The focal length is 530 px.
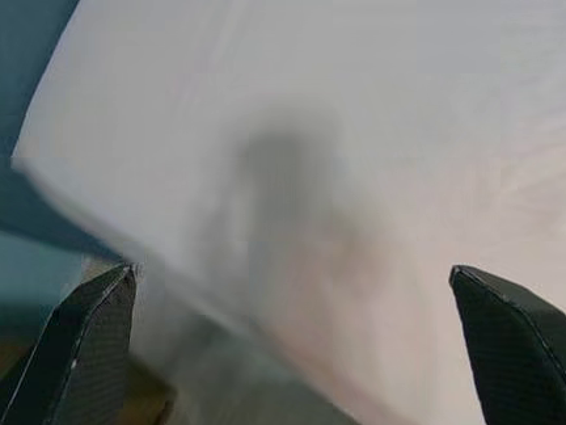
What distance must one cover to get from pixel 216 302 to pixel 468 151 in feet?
0.619

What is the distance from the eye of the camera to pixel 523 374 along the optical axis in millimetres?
85

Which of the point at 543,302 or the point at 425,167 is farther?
the point at 425,167

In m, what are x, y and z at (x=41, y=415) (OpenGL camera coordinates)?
(-0.032, -0.027, -0.067)

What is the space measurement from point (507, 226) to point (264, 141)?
16.9cm

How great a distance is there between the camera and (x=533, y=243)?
29.6 centimetres

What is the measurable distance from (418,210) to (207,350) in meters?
0.617

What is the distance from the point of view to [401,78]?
35.6 centimetres

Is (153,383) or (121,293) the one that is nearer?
(121,293)

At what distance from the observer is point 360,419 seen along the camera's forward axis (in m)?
0.307

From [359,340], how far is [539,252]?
10.8cm

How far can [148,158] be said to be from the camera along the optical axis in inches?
16.24

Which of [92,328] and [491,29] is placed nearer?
[92,328]

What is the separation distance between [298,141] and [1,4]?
30.2cm

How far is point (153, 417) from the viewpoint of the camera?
847 millimetres

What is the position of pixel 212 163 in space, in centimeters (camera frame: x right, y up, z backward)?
(-5.2, 3.6, -39.1)

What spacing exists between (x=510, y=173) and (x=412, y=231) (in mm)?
64

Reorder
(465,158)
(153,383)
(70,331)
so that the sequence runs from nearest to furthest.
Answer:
(70,331) < (465,158) < (153,383)

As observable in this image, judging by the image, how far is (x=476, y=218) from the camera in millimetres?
311

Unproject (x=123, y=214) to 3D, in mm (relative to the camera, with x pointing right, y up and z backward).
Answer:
(-125, -1, -410)

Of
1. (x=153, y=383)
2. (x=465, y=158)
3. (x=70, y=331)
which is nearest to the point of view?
(x=70, y=331)

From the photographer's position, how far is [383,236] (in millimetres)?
328

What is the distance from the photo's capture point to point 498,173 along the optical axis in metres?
0.315
